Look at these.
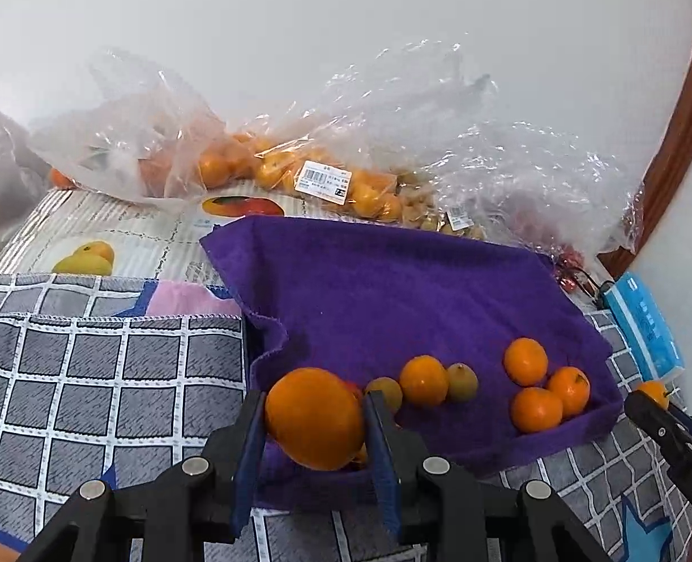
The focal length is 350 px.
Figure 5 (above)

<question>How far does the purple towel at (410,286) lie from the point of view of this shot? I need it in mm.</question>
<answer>310 millimetres.</answer>
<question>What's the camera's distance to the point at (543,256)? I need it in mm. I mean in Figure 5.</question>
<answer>398 millimetres.</answer>
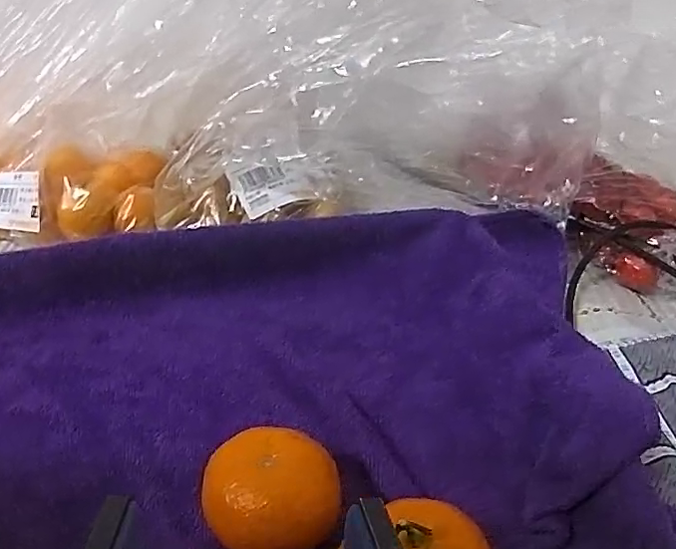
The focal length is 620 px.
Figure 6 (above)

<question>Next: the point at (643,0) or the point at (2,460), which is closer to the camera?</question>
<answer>The point at (2,460).</answer>
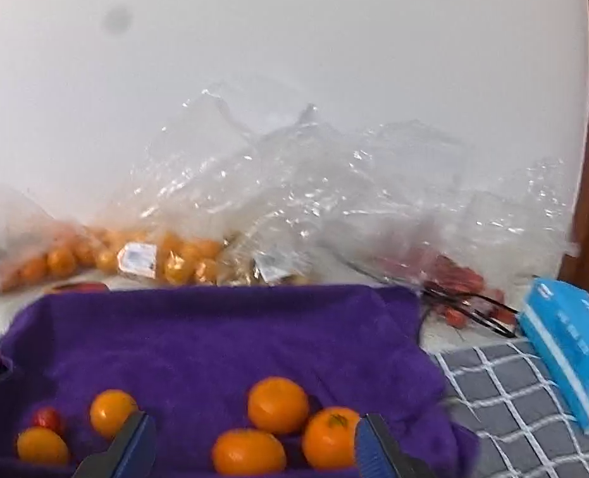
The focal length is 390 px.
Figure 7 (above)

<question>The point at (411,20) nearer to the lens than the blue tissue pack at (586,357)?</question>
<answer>No.</answer>
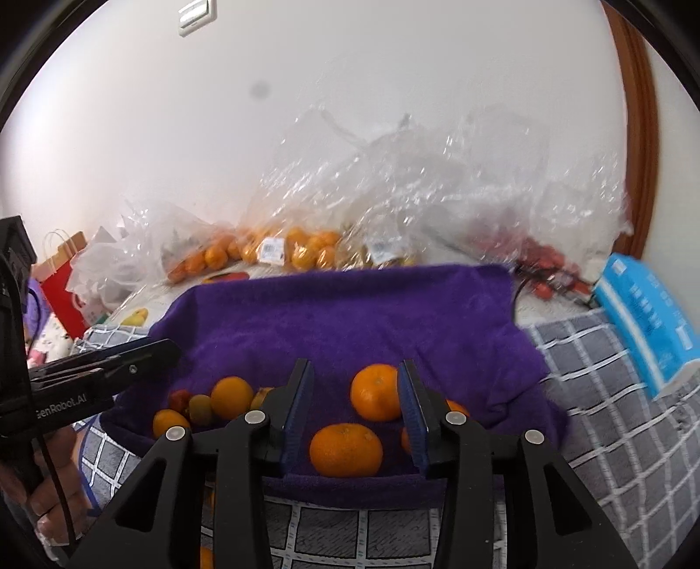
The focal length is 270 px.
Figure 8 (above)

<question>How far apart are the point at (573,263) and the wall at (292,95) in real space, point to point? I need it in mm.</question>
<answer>476 millimetres.</answer>
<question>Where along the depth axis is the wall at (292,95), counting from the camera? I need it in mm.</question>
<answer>320 millimetres.</answer>
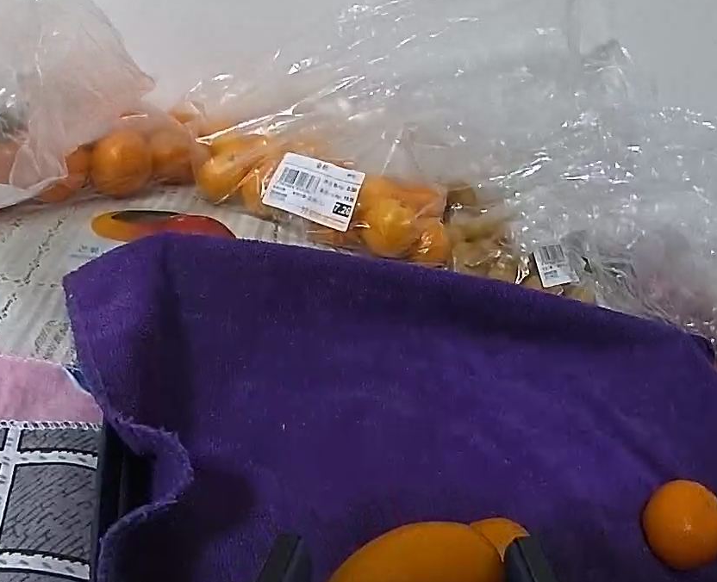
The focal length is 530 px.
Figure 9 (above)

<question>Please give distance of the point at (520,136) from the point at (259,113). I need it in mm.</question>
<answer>170 millimetres.</answer>
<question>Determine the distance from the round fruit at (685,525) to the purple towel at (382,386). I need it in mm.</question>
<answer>143 millimetres.</answer>
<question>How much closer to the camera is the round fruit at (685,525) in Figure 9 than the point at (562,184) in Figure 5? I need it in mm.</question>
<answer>163 millimetres.</answer>
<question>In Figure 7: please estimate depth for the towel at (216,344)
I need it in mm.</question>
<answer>326 millimetres.</answer>
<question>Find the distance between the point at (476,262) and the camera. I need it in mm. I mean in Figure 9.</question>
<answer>322 millimetres.</answer>
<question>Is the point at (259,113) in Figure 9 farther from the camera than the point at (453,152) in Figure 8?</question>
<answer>Yes.</answer>
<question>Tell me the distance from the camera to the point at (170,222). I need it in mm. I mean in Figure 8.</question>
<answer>315 millimetres.</answer>
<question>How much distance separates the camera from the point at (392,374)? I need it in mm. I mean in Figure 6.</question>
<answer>237 millimetres.</answer>
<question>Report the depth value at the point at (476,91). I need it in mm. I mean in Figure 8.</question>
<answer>280 millimetres.</answer>
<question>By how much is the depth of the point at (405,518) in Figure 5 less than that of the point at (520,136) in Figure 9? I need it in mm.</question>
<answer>279 millimetres.</answer>
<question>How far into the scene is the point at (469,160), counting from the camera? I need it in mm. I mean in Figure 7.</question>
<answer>503 millimetres.</answer>
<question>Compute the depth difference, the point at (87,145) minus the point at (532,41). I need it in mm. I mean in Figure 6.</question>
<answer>91 millimetres.</answer>
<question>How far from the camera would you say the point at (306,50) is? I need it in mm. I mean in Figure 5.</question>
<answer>346 millimetres.</answer>
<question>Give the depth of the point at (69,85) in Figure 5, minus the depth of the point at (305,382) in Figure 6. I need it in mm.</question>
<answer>69 millimetres.</answer>
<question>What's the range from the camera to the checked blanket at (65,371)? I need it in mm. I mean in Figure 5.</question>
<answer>164 millimetres.</answer>
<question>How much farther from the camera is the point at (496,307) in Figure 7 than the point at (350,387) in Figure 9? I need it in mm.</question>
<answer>184 millimetres.</answer>
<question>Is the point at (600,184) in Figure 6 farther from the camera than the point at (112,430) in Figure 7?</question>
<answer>Yes.</answer>
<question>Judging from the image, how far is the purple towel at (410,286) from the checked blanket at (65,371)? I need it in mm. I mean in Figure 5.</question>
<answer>283 millimetres.</answer>
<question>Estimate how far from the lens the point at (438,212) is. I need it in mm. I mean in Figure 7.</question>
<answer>358 millimetres.</answer>
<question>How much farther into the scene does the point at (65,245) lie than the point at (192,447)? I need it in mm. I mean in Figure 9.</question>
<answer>80 millimetres.</answer>
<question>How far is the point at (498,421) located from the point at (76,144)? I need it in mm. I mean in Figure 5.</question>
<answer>363 millimetres.</answer>
